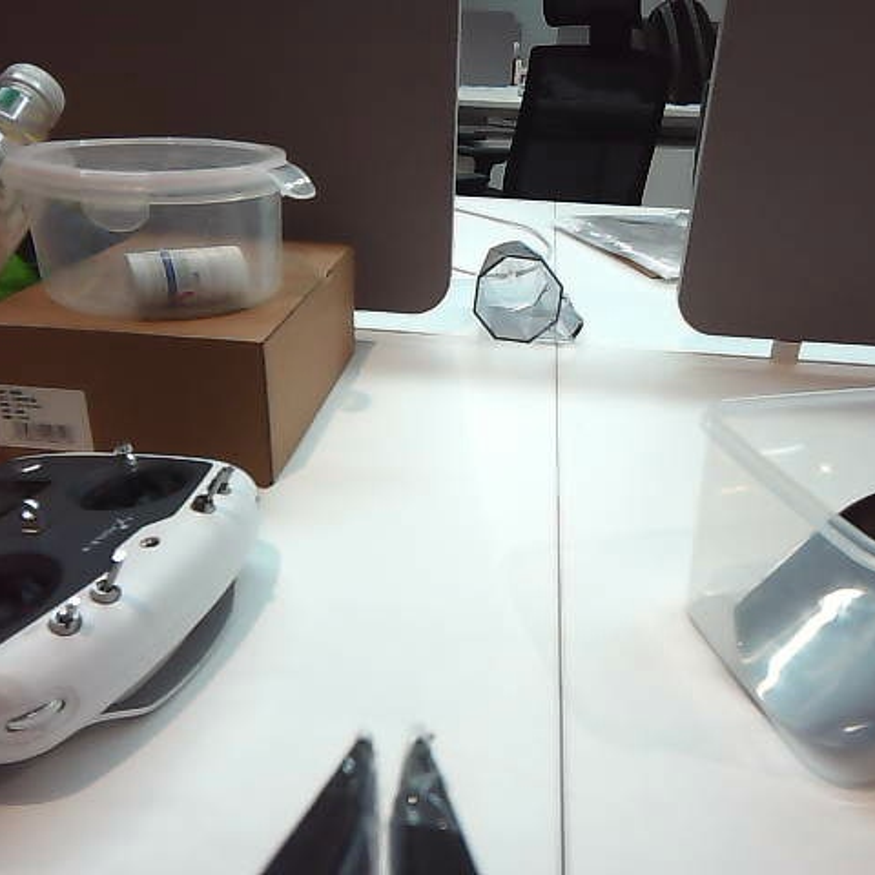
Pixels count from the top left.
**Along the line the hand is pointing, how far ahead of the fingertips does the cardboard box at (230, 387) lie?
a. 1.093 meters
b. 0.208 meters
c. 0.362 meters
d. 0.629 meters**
c.

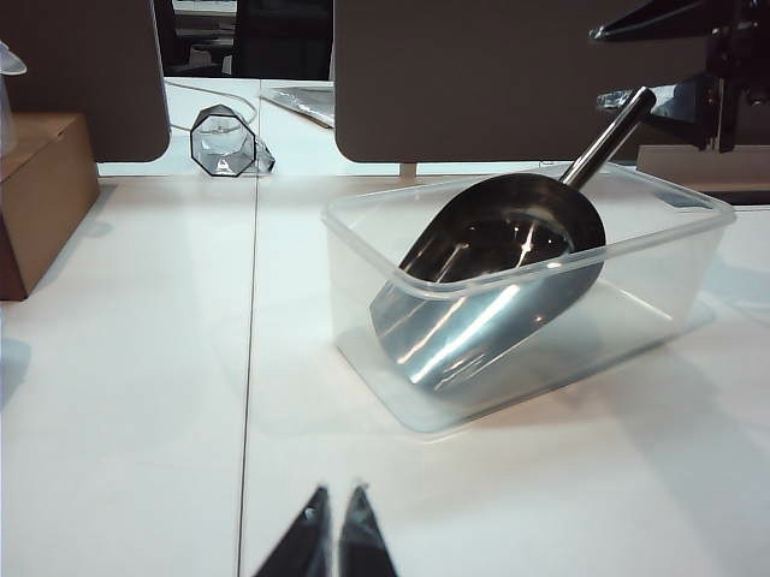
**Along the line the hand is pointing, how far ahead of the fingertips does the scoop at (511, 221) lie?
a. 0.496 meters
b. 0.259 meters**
b.

